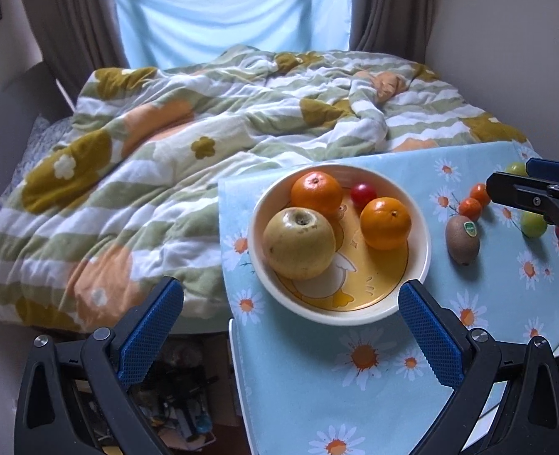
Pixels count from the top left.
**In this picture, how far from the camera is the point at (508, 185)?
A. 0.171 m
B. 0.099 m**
B

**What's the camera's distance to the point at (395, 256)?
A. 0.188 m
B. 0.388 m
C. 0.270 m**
C

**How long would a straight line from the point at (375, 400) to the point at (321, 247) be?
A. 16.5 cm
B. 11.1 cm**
A

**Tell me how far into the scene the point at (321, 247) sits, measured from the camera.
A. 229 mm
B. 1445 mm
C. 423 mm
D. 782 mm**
A

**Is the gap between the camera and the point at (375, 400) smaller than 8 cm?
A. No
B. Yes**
A

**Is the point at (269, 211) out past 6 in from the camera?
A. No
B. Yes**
B

